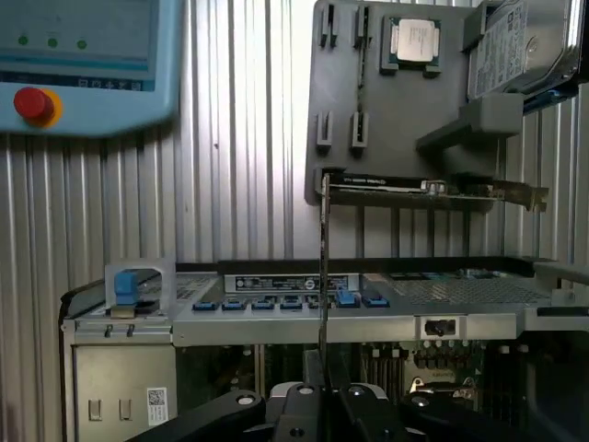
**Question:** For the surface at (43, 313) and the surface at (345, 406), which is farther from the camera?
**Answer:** the surface at (43, 313)

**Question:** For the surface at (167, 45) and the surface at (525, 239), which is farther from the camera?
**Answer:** the surface at (525, 239)

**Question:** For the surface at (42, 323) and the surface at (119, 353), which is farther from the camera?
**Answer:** the surface at (42, 323)

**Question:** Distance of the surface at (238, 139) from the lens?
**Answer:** 39.6cm

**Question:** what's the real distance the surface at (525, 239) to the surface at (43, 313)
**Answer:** 54.6cm

